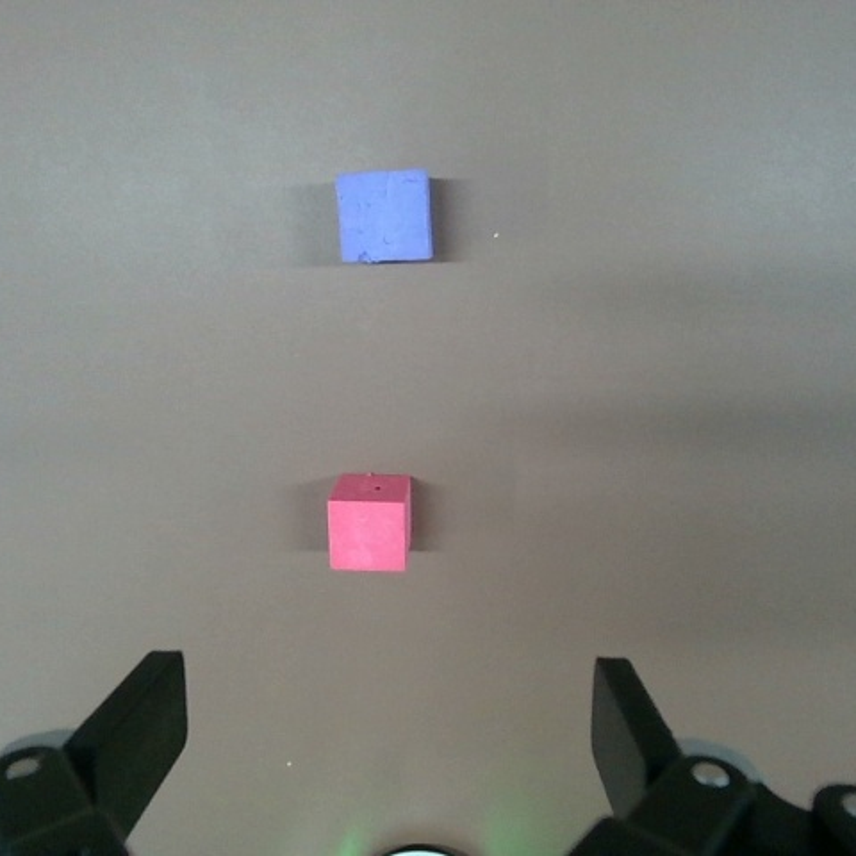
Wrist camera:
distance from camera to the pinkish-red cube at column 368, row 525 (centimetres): 53.7
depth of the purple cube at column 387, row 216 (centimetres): 47.2
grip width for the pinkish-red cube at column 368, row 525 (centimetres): 6.5
